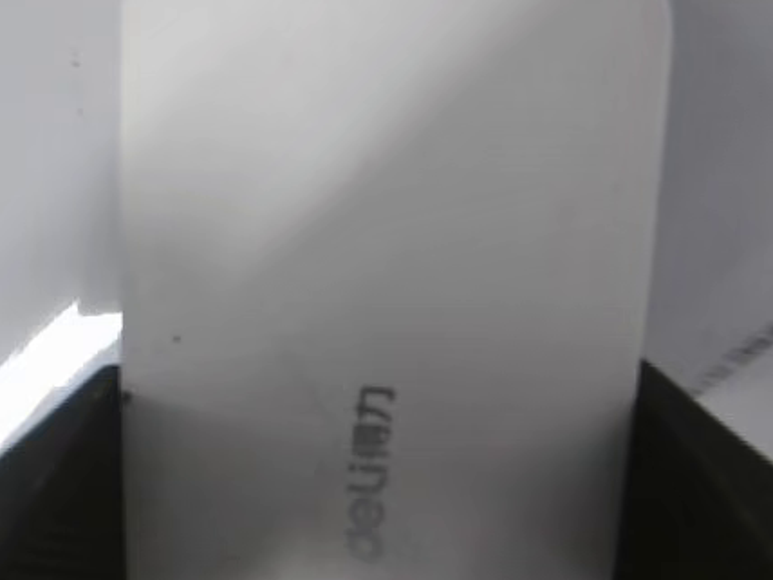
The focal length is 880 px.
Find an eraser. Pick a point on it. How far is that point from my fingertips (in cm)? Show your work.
Where the fingertips would meet: at (367, 420), depth ≈ 12.1 cm
Eraser: at (392, 196), depth ≈ 9.7 cm
Forward = object depth - fingertip depth = 9.7 - 12.1 = -2.4 cm
Right of the fingertips ≈ 0.3 cm
Down from the fingertips ≈ -3.0 cm
Distance = √(forward² + right² + down²) = √((-2.4)² + 0.3² + (-3.0)²) = 3.9 cm
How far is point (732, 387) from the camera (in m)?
0.155
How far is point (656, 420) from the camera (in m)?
0.099
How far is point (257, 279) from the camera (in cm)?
9.9
